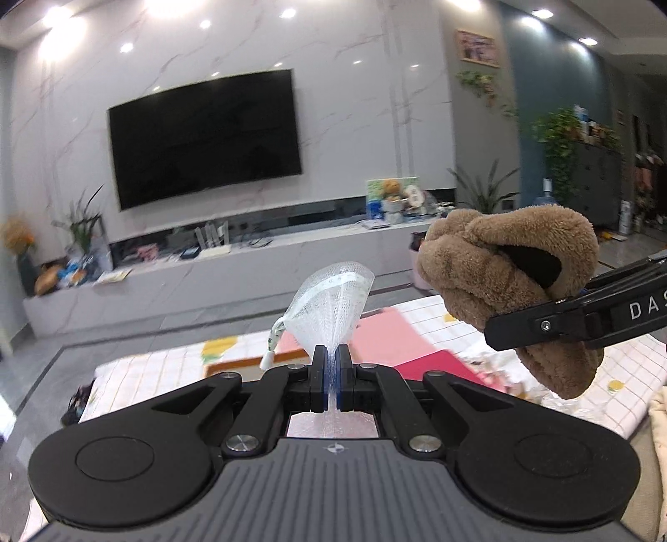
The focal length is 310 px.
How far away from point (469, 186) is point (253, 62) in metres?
1.807

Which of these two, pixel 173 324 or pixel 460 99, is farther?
pixel 460 99

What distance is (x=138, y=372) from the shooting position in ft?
1.782

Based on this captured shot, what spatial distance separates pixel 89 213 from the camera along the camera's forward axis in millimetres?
1582

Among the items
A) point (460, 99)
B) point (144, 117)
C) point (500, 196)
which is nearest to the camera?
point (144, 117)

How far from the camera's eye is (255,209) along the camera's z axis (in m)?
1.906

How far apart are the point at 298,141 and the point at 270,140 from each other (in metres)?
0.170

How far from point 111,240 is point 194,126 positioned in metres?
0.945

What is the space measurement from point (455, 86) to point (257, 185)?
5.434 feet

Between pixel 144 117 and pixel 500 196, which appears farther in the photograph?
pixel 500 196

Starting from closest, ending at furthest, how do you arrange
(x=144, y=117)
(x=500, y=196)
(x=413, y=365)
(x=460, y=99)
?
(x=413, y=365), (x=144, y=117), (x=460, y=99), (x=500, y=196)

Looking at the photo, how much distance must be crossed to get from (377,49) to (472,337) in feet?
6.622

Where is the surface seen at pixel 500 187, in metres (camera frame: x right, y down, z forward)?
(1.401, -0.778, 2.286)

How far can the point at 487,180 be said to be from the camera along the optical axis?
7.341ft

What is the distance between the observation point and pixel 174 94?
1.425 m

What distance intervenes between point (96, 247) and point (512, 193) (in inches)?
128.05

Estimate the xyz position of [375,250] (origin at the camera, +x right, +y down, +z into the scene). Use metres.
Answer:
(0.253, -0.178, 1.914)

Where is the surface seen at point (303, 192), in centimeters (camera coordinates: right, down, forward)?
(-19.7, -55.6, 194.4)

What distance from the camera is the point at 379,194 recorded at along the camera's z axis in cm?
203.2

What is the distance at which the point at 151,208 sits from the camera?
1.712m

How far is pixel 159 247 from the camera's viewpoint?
182.3 cm

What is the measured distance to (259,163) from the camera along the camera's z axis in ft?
5.639

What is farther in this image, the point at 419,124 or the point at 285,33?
the point at 419,124
